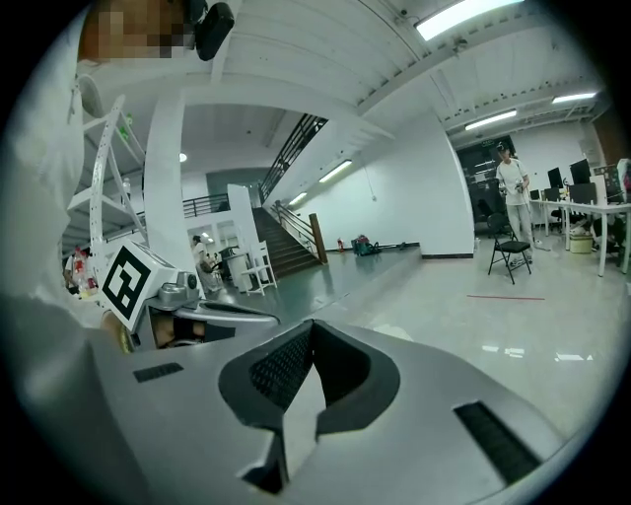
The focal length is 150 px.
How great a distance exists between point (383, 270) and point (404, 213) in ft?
5.365

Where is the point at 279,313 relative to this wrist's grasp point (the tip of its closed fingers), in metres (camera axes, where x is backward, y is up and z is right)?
(-1.378, -0.619, -0.371)

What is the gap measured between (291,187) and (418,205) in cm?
360.3

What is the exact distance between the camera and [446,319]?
1019mm

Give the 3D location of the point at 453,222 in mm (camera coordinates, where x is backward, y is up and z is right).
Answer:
(-2089, 493, 2480)

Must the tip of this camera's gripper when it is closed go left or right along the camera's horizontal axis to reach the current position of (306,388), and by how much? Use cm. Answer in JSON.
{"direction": "left", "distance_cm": 5.6}

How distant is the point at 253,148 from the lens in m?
5.956

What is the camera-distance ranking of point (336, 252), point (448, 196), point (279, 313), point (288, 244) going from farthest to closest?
point (336, 252)
point (288, 244)
point (448, 196)
point (279, 313)

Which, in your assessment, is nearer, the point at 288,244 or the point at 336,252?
the point at 288,244

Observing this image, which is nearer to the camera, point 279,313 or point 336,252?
point 279,313

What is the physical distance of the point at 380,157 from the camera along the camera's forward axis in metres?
2.888

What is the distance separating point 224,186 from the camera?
596.7 centimetres

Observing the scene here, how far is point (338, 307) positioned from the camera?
4.891 ft

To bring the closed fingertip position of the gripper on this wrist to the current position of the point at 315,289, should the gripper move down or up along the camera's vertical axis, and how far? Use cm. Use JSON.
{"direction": "down", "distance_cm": 48.0}

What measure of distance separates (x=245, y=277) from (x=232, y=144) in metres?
6.420

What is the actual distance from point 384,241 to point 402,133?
2426 mm

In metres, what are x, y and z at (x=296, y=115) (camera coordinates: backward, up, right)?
(-4.489, 5.075, -0.714)

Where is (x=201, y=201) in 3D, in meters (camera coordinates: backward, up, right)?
(-5.324, 2.068, -4.873)

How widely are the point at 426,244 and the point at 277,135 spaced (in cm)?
680.2

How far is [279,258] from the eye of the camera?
11.519 feet

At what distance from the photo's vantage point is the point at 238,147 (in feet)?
18.284

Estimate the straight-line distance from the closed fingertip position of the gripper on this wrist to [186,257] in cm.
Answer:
118.4

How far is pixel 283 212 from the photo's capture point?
200.23 inches

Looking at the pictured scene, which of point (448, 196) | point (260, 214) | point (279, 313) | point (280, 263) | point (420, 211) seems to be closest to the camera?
point (279, 313)

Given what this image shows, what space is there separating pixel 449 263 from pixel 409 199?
4.780ft

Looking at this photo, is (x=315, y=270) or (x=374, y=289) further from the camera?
(x=315, y=270)

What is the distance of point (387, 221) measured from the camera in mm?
3208
